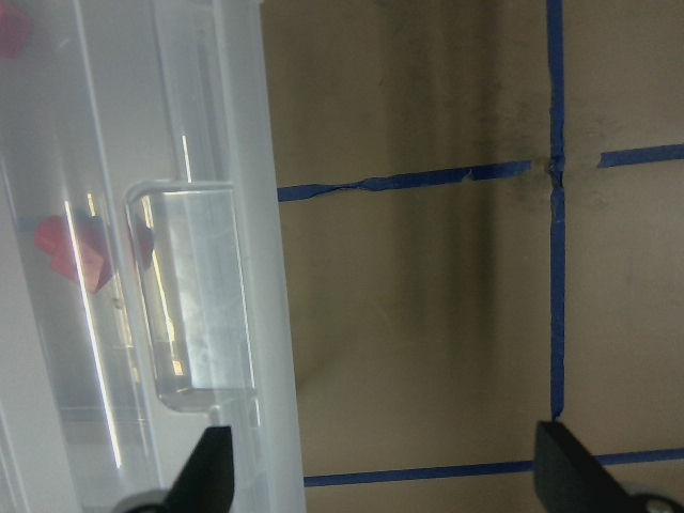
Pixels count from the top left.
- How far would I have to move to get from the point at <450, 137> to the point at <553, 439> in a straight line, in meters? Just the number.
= 0.247
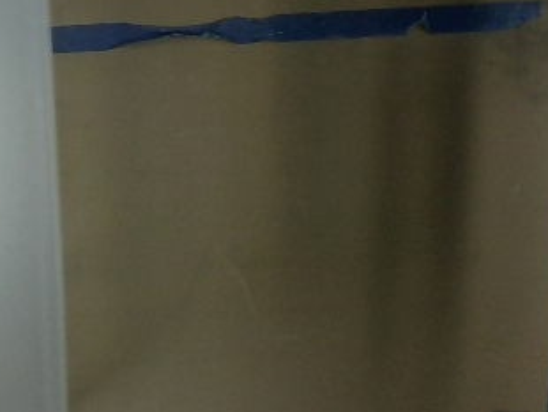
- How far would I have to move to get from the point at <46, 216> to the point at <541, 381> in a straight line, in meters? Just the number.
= 0.277
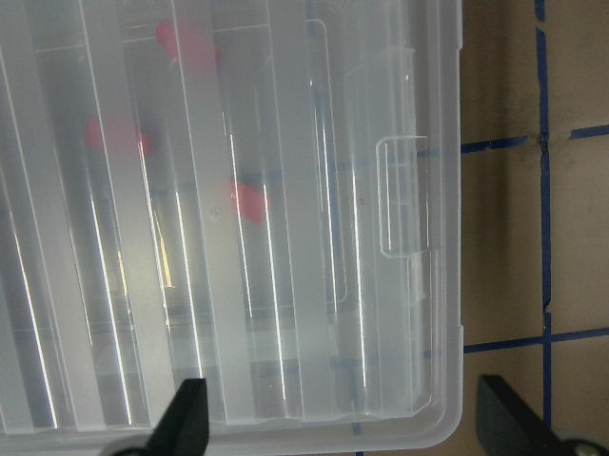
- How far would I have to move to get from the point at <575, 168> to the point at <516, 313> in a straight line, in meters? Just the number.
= 0.179
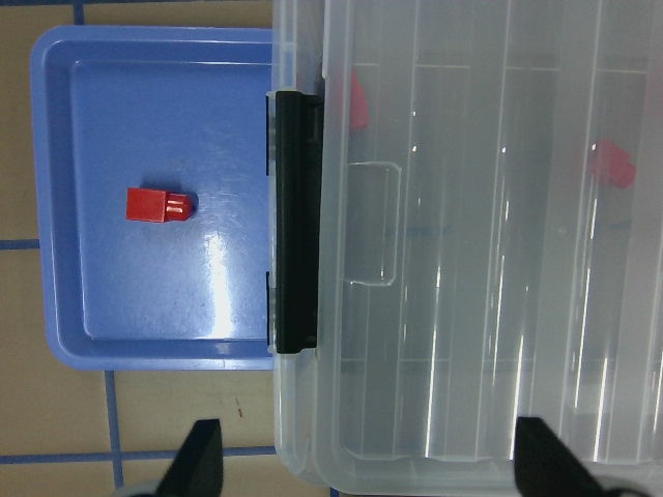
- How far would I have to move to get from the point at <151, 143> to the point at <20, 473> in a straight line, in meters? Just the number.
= 0.389
